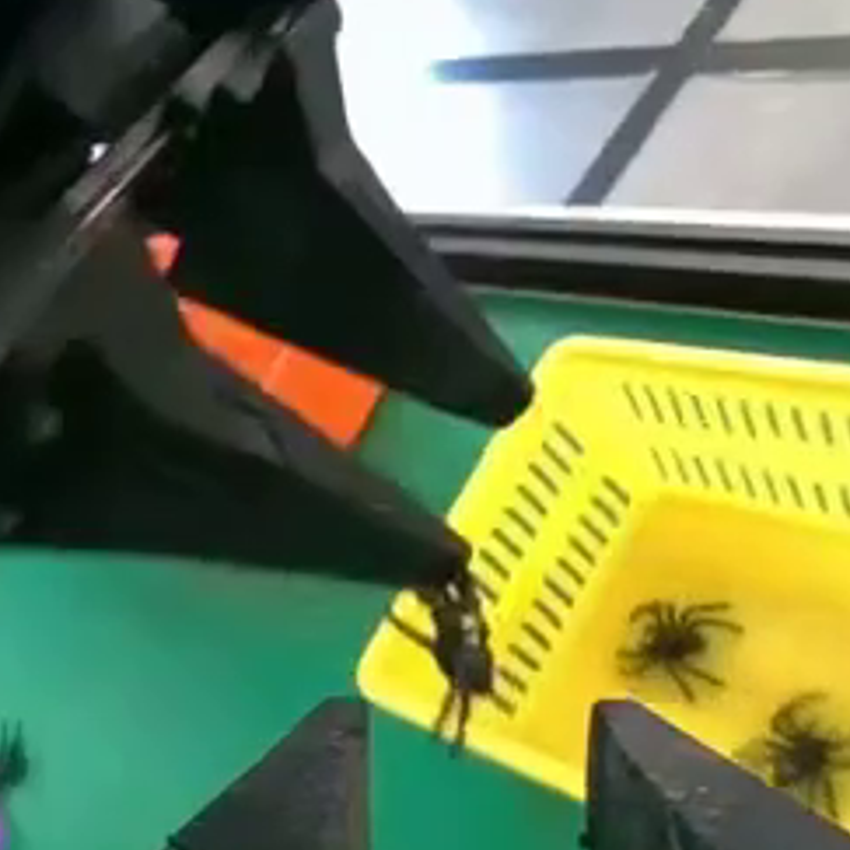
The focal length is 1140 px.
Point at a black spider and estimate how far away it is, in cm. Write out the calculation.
Pixel: (802, 753)
Edge pixels: (770, 717), (843, 771)
Span in pixels = √((843 − 770)² + (771 − 717)²) = 91 px
True span ≈ 2.1 cm
Depth = focal length × true span ÷ span in pixels = 1140 × 2.1 ÷ 91 = 26.3 cm
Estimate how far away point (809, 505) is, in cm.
29.4
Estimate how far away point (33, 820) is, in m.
0.412
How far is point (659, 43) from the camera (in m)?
1.935
